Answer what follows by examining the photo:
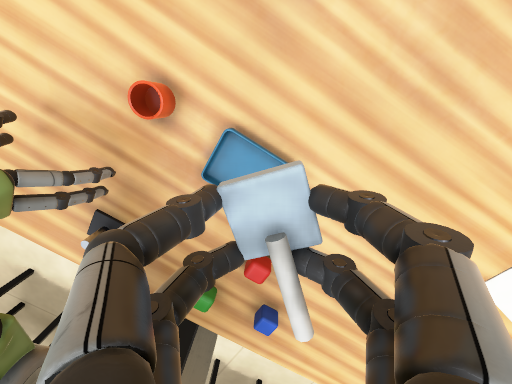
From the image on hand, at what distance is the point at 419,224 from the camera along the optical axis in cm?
7.8

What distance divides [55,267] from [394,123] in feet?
6.489

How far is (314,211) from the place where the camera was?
0.390ft

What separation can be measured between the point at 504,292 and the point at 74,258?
80.9 centimetres

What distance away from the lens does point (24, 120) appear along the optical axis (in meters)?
0.368

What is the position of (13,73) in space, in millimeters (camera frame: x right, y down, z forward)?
(-362, -177, 343)

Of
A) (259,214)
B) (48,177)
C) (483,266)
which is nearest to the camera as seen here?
(259,214)

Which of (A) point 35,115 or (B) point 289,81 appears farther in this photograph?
(A) point 35,115

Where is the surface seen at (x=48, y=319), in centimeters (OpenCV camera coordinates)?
(-151.5, 93.1, 167.7)

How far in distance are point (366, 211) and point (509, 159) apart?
15.66 inches

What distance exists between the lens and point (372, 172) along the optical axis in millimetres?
351

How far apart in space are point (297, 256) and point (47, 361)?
4.12 inches

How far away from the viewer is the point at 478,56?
0.943 feet

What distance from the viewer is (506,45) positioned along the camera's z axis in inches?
11.07

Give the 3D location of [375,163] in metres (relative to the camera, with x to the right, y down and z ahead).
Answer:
(0.180, -0.043, 0.346)

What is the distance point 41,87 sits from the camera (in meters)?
0.347

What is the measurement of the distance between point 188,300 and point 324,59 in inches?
12.69

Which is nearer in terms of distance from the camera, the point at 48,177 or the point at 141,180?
the point at 48,177

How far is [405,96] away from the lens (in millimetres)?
310

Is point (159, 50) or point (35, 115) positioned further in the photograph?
point (35, 115)

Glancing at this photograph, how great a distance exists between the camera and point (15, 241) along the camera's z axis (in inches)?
56.43

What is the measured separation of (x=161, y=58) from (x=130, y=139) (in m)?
0.131

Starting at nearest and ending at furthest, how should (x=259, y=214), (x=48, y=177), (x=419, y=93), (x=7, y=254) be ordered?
(x=259, y=214), (x=48, y=177), (x=419, y=93), (x=7, y=254)
